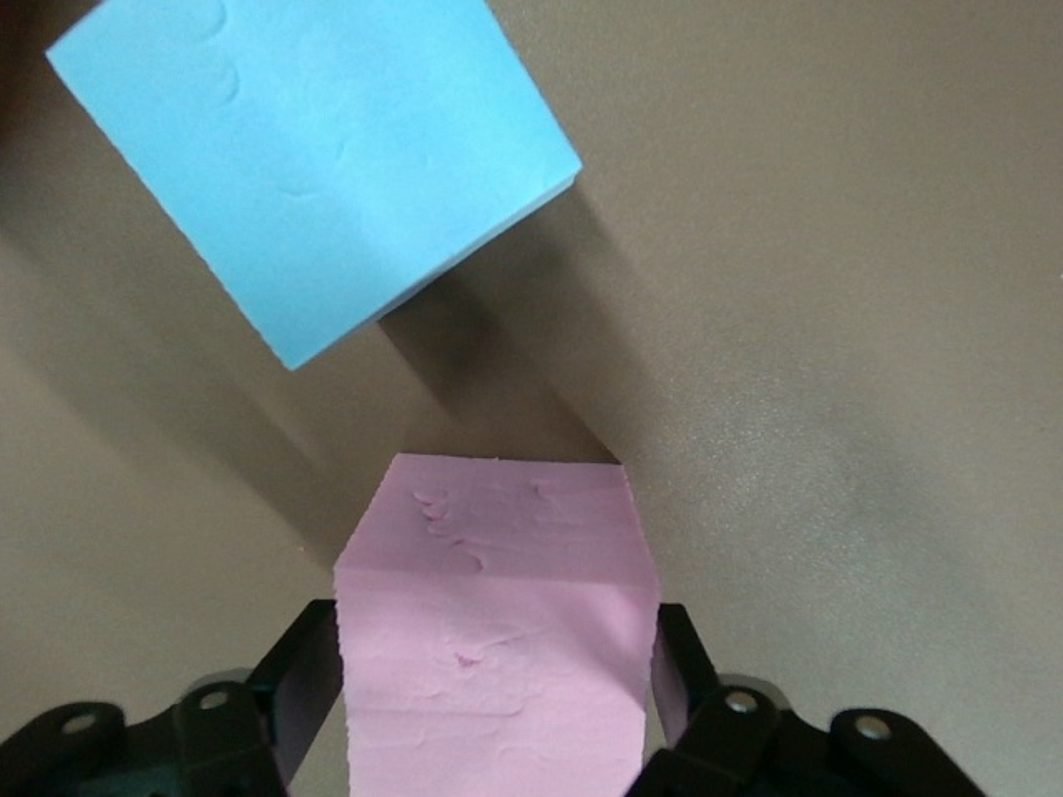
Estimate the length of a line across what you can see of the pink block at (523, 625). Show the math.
Physical size ≈ 6.1 cm
Opposite edges: (339, 625), (655, 625)
Size in the image = 655 − 339 = 316 px
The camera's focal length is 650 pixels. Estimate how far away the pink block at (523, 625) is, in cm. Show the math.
Depth = focal length × physical size ÷ size in the image = 650 × 6.1 ÷ 316 = 12.5 cm
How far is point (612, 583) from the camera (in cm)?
12.2
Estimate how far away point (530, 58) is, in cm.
14.9
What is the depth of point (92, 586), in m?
0.192
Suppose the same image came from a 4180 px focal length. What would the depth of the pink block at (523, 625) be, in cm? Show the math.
Depth = focal length × physical size ÷ size in the image = 4180 × 6.1 ÷ 316 = 80.7 cm
